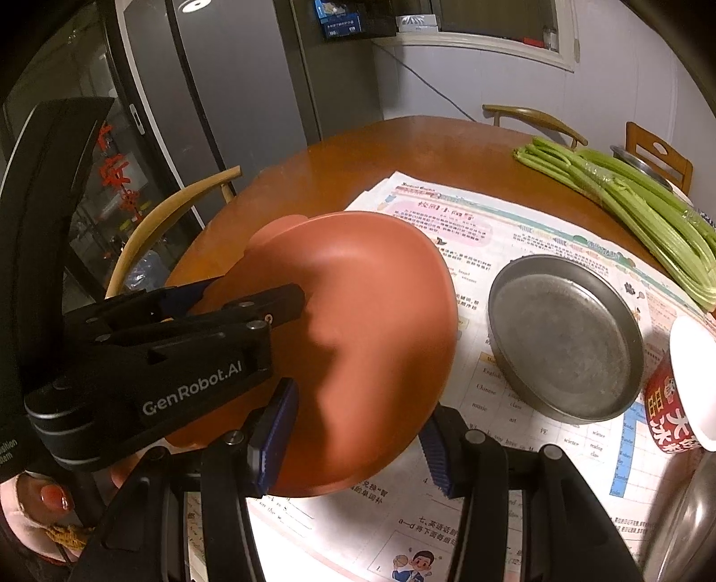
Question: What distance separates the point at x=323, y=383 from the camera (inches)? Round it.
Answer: 5 inches

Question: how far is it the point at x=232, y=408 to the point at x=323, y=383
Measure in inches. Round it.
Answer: 2 inches

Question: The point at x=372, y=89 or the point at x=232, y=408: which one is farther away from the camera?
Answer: the point at x=372, y=89

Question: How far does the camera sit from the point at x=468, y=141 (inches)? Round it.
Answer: 16 inches

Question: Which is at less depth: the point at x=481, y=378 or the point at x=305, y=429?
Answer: the point at x=305, y=429

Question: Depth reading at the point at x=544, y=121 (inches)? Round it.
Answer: 30 inches

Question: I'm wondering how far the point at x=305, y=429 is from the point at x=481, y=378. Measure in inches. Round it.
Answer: 4 inches

